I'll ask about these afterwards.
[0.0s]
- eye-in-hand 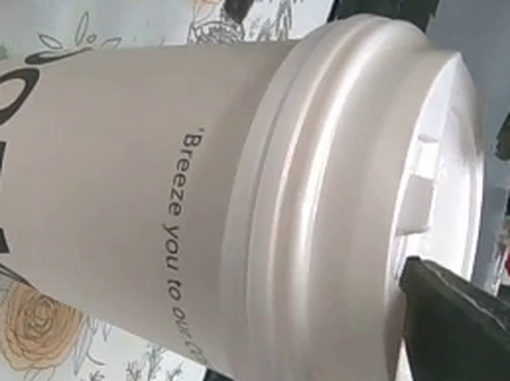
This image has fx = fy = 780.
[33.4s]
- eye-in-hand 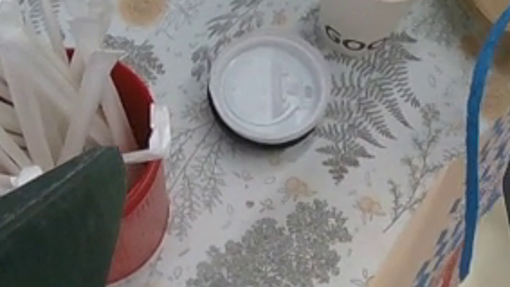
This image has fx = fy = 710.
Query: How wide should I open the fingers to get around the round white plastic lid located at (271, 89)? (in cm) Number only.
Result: 9.4
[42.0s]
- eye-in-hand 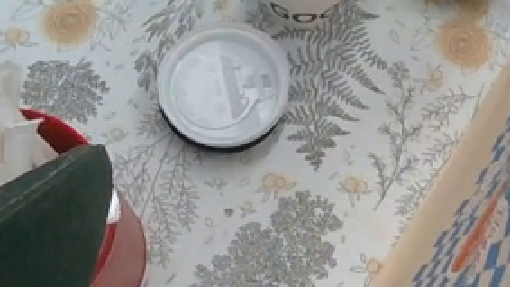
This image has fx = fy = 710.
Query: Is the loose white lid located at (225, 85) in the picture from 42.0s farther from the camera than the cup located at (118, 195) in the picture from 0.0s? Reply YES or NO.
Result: YES
